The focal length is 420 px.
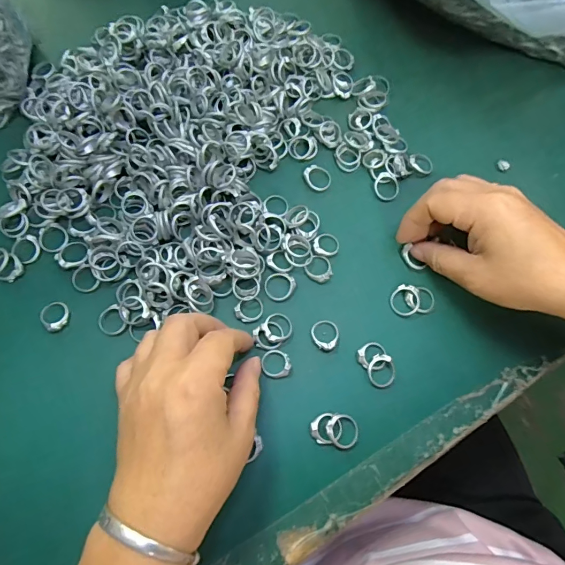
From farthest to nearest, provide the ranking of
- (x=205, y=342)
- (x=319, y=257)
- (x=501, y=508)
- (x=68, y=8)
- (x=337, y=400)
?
(x=68, y=8) > (x=501, y=508) > (x=319, y=257) > (x=337, y=400) > (x=205, y=342)

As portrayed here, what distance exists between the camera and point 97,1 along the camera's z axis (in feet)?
1.332

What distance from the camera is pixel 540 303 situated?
0.824 ft

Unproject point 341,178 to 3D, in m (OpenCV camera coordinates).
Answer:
(0.048, -0.085, 0.342)

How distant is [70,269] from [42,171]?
79 millimetres

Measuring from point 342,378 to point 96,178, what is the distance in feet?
0.761

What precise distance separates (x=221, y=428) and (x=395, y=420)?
0.125 m

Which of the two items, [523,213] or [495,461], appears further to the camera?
[495,461]

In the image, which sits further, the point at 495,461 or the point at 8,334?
the point at 495,461

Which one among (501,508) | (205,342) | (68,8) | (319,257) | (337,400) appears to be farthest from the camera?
(68,8)

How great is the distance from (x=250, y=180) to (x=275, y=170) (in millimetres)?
22

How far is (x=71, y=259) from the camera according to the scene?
304mm

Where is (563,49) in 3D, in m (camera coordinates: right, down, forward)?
(0.251, -0.208, 0.373)

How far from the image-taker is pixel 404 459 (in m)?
0.272

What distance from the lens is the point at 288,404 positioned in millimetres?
278

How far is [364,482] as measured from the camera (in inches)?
10.51

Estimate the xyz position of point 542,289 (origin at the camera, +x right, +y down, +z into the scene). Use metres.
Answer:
(0.153, 0.004, 0.245)

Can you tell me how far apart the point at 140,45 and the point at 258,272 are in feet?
0.754

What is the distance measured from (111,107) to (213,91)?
3.29 inches

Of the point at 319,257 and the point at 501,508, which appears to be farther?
the point at 501,508

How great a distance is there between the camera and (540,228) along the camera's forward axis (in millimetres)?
249

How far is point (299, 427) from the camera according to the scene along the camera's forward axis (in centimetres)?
27.4

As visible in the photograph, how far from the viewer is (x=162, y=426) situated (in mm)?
206
